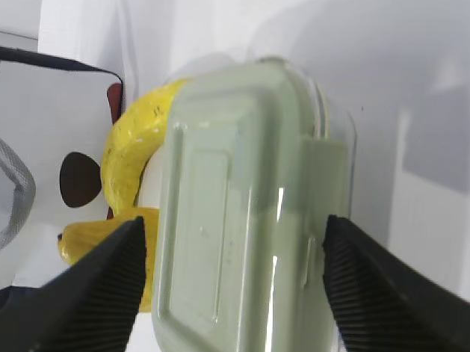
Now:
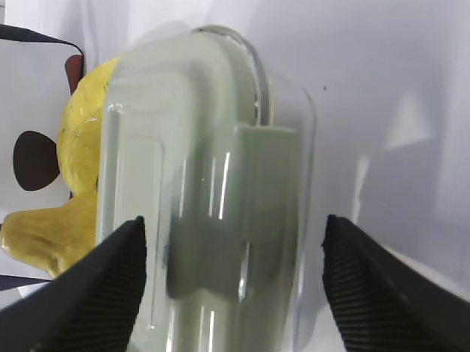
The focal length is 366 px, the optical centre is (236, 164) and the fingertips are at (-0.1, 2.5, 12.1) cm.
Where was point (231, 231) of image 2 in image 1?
[294, 227]
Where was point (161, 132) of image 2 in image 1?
[227, 146]
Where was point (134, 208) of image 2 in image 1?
[199, 216]
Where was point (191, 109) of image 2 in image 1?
[260, 124]
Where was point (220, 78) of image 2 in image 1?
[285, 100]
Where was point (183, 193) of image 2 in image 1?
[251, 197]
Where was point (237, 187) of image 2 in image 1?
[300, 189]
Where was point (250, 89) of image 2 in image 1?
[310, 108]
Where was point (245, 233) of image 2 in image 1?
[306, 228]
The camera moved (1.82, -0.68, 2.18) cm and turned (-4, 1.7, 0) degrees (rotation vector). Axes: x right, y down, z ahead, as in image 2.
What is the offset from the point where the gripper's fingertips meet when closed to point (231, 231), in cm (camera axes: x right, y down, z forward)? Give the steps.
In image 1: (294, 227)
Lens distortion: small
With the camera's turn undone = (294, 227) rotated by (4, -1.7, 0) degrees = (282, 201)
Disparity in x = 282 - 231 = 51 px
Pixels from centre = 282 - 236 = 46 px
Depth = (focal length * move right - pixels from centre * move ahead) / disparity = (366 * 1.82 - 46 * 2.18) / 51 = (666.12 - 100.28) / 51 = 565.84 / 51 = 11.1 cm
Right of the camera = (x - centre x) * depth / focal length = (231 - 236) * 11.1 / 366 = -0.2 cm
Down from the camera = (y - centre y) * depth / focal length = (231 - 164) * 11.1 / 366 = 2.0 cm
From the fingertips = (right, down, depth) - fingertips = (-0.2, 2.0, 11.1) - (-0.1, 2.5, 12.1) = (-0.1, -0.5, -1.0) cm
Would closing now pinch that exact spot? yes
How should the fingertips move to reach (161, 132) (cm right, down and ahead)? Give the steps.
In image 1: (227, 146)
Lens distortion: small
With the camera's turn undone = (227, 146) rotated by (4, -1.7, 0) degrees = (216, 120)
Disparity in x = 216 - 161 = 55 px
Pixels from centre = 216 - 236 = -20 px
Depth = (focal length * move right - pixels from centre * move ahead) / disparity = (366 * 1.82 - (-20) * 2.18) / 55 = (666.12 - (-43.6)) / 55 = 709.72 / 55 = 12.9 cm
Right of the camera = (x - centre x) * depth / focal length = (161 - 236) * 12.9 / 366 = -2.6 cm
Down from the camera = (y - centre y) * depth / focal length = (132 - 164) * 12.9 / 366 = -1.1 cm
From the fingertips = (right, down, depth) - fingertips = (-2.6, -1.1, 12.9) - (-0.1, 2.5, 12.1) = (-2.5, -3.6, 0.8) cm
Would closing now pinch that exact spot? no
